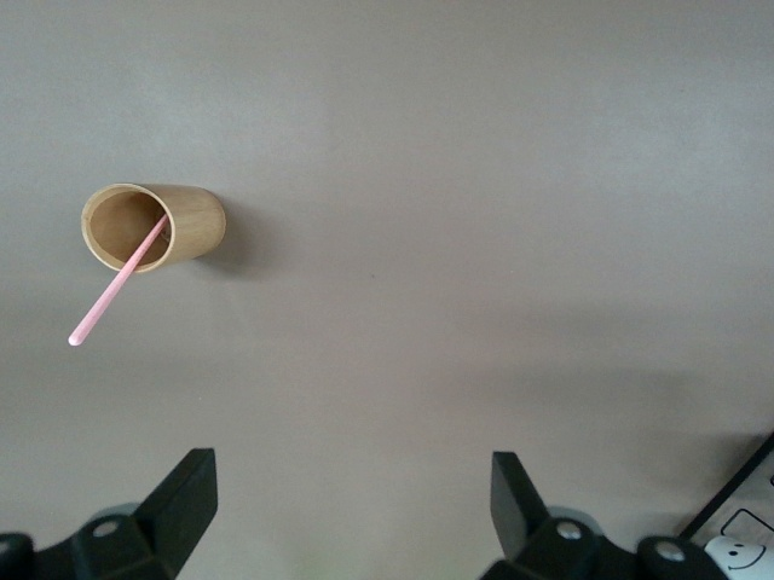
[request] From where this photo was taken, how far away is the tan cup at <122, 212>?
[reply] 454 mm
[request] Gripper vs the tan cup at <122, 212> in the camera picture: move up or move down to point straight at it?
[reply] up
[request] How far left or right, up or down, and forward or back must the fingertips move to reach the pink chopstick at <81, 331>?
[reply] left 221 mm / up 8 mm / forward 191 mm
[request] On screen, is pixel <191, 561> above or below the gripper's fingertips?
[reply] below
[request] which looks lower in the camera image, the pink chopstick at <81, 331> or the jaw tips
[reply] the jaw tips
